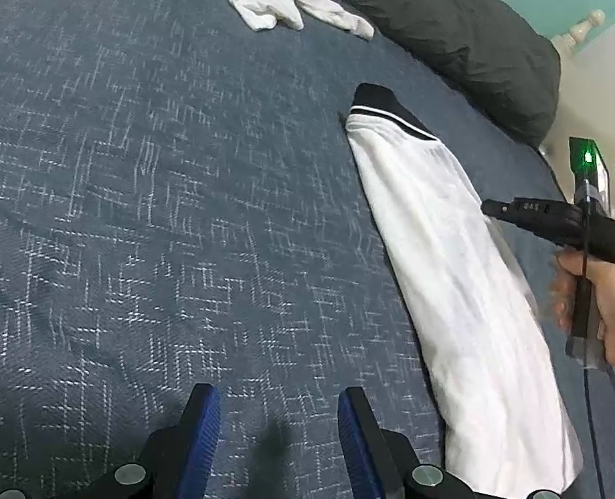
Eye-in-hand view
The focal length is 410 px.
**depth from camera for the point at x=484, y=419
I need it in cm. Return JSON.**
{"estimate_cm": 22.5}

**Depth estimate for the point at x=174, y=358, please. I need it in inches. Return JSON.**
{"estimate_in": 5.7}

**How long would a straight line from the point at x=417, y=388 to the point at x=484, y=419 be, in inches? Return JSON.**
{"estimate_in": 1.9}

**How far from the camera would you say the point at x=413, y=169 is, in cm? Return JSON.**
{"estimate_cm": 32.7}

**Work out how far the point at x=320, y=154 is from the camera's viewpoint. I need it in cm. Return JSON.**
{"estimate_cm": 30.4}

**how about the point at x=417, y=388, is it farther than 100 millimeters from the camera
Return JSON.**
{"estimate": true}

